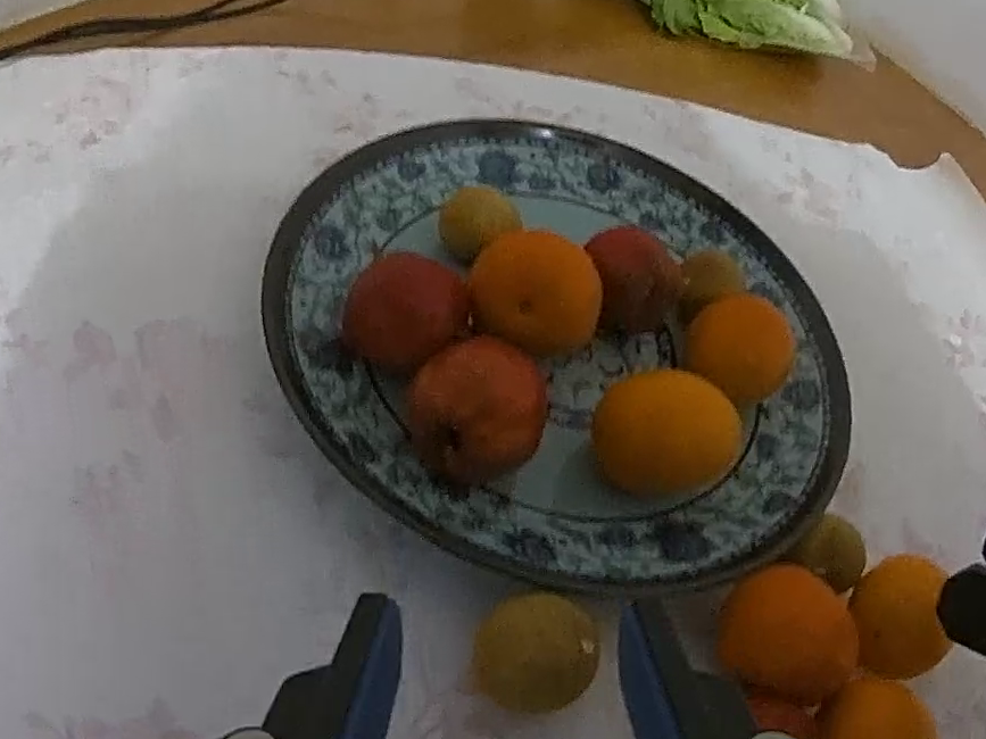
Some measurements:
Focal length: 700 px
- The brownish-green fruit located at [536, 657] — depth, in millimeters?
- 133 mm
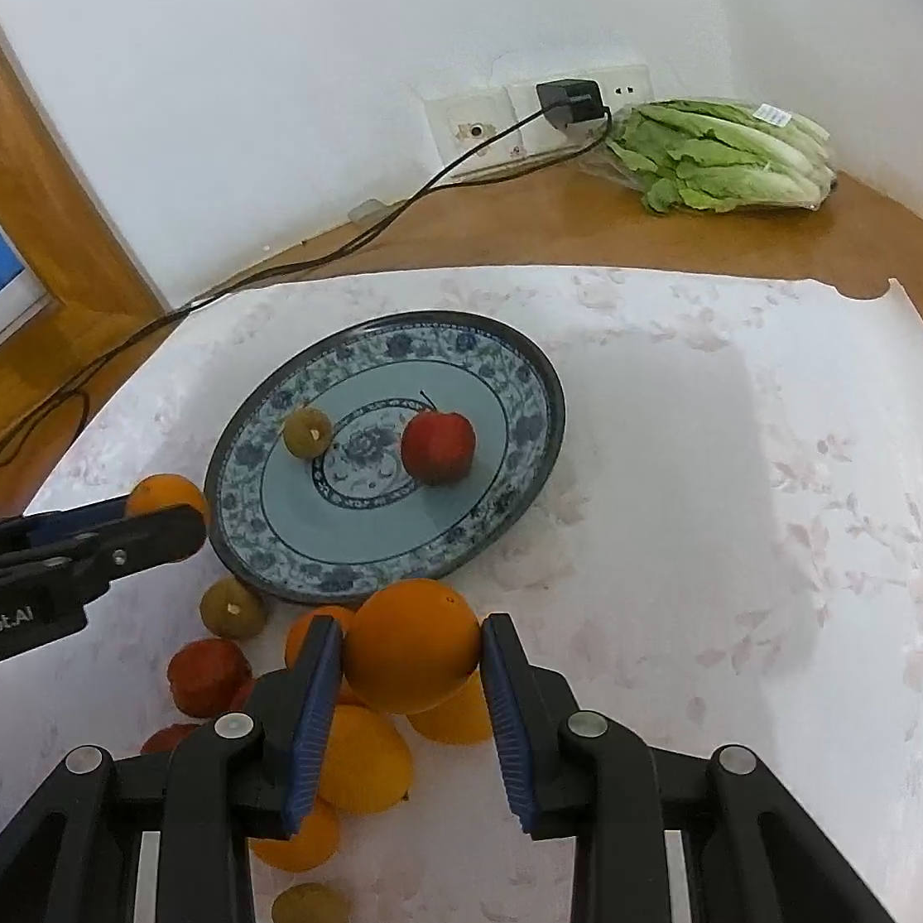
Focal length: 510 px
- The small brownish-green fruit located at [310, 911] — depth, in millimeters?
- 118 mm
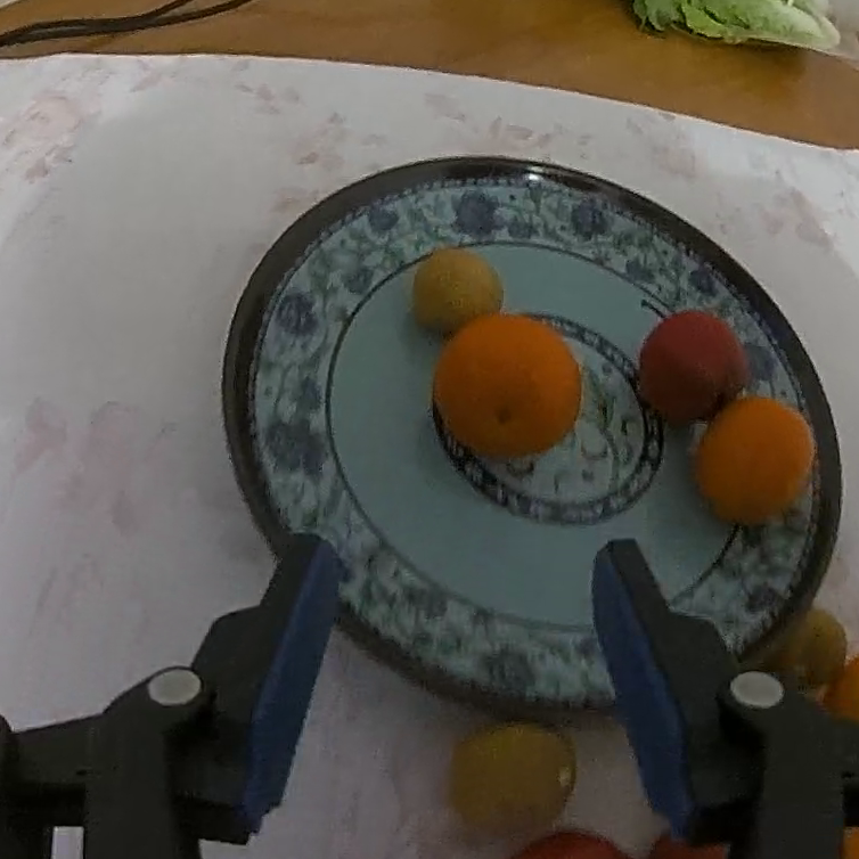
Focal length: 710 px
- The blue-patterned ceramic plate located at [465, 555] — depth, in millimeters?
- 165 mm
